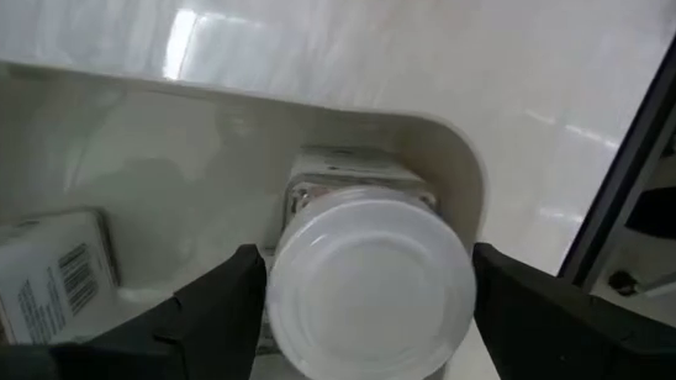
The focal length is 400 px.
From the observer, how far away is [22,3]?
0.546 ft

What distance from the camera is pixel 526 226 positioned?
0.211 meters

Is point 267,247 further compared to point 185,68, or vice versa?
point 267,247

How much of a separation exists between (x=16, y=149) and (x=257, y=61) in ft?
0.391

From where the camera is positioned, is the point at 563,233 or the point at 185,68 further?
the point at 563,233

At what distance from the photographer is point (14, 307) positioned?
4.90 inches

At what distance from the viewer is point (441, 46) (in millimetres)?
186

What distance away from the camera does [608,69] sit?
195mm

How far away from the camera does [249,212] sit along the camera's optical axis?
7.70 inches

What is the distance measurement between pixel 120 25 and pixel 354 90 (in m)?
0.107

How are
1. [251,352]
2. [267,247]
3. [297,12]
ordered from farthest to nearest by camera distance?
[267,247]
[297,12]
[251,352]

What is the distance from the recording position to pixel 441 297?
8.8cm

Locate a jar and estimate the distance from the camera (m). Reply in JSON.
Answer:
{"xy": [370, 288], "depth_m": 0.086}

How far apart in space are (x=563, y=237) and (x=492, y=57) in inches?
4.04

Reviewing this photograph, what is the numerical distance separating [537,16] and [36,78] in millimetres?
229

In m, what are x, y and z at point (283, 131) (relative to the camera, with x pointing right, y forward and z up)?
(-0.026, 0.188, 0.027)

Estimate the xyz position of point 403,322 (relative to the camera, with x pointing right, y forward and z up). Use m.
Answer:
(0.014, 0.088, -0.029)

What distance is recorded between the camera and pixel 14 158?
0.180 m
